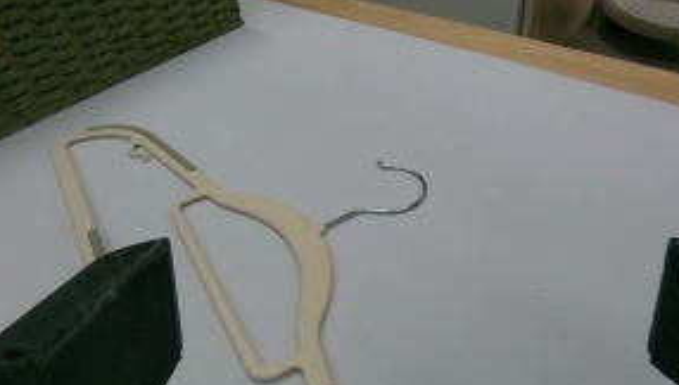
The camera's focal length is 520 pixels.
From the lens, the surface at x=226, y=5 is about 54 centimetres away.
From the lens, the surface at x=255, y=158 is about 37 centimetres away.
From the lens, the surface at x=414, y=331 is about 25 centimetres away.
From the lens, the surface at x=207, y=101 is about 44 centimetres away.
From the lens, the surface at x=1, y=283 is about 30 centimetres away.
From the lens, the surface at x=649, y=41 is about 173 centimetres away.
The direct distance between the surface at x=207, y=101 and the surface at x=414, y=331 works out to 28 centimetres.
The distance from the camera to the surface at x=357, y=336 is 25 centimetres.
